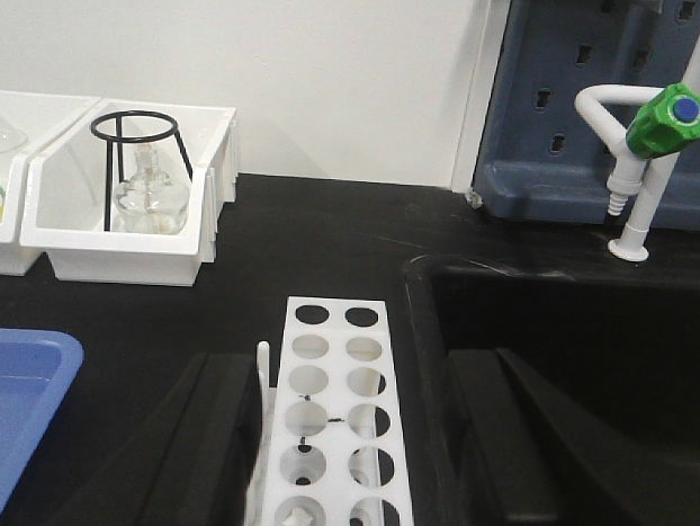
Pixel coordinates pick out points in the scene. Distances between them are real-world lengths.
How far off is the spot at (91, 256) from the spot at (391, 309)?
Answer:
roughly 11.3 inches
Give me the range from the camera to the spot at (326, 409).
Answer:
roughly 12.3 inches
I want to know how far the spot at (658, 323) is from the spot at (527, 14).
Answer:
roughly 15.2 inches
Give the depth of the spot at (527, 14) relative to the camera.
Answer:
roughly 25.0 inches
The spot at (91, 256) and the spot at (658, 323): how much farther off is the second one?
Answer:
roughly 4.9 inches
Which object lies further away from the lens, the spot at (55, 137) or the spot at (467, 424)?
Answer:
the spot at (55, 137)
Give the depth of the spot at (391, 309) relative to the camera.
Answer:
roughly 21.5 inches
